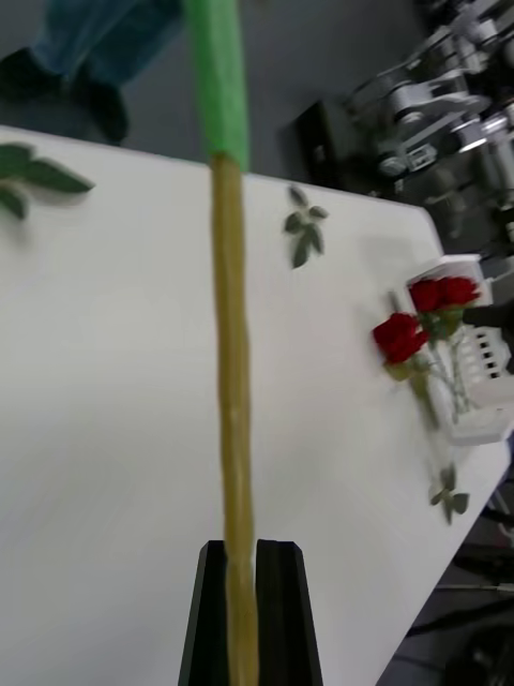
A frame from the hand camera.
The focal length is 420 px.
Operator: quick check: pixel (x=117, y=338) or pixel (x=331, y=227) closer to cam? Tell me briefly.
Robot: It's pixel (x=117, y=338).
Operator: Estimate the camera's range to pixel (x=462, y=386). Tell me briefly.
Robot: 98 cm.
Operator: What's the distance from my viewpoint to pixel (x=140, y=84)? Tell me briefly.
Robot: I'd estimate 167 cm.
Operator: Do you think pixel (x=125, y=100) or pixel (x=357, y=95) is closer to the camera? Tell me briefly.
Robot: Pixel (x=125, y=100) is closest.
